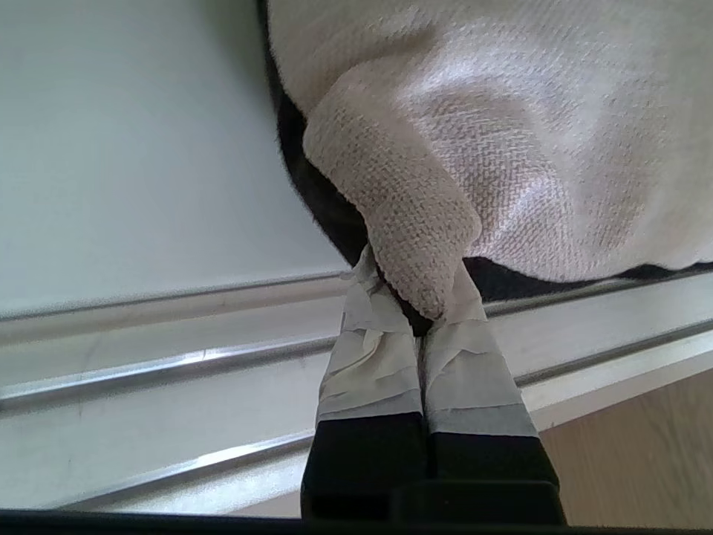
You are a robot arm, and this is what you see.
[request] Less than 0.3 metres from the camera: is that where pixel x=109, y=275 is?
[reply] yes
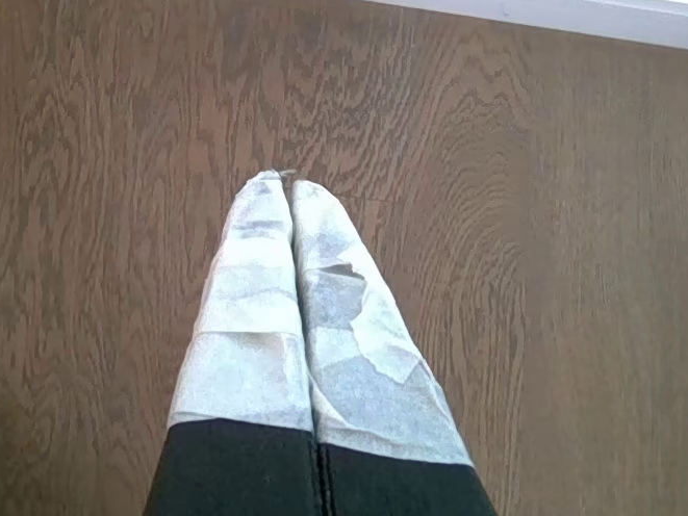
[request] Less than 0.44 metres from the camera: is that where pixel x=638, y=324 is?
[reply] no
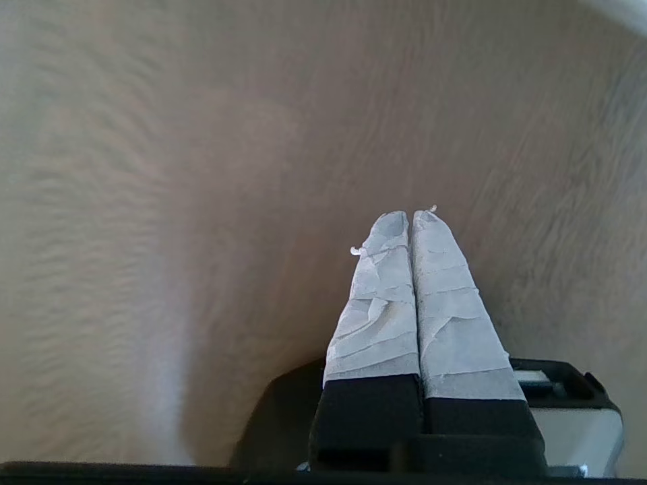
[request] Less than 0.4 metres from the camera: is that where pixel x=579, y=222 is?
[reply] no
